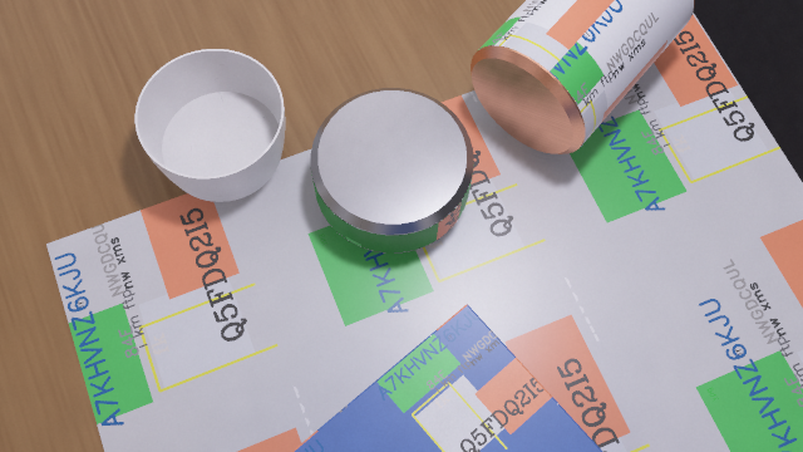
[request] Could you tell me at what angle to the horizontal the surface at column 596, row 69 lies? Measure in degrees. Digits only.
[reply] 38
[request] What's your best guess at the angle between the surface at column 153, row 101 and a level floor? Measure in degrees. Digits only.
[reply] 85
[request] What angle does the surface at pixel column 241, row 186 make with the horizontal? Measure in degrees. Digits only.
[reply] 82
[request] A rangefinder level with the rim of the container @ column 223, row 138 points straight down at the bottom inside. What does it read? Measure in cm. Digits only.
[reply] 3.5
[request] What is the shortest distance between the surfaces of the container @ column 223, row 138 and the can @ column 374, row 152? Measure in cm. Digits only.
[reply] 1.6
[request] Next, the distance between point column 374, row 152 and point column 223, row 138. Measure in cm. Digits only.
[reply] 9.2
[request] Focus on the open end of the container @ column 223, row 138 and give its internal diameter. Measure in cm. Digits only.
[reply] 7.4
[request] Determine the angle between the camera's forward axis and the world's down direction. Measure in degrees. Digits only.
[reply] 22
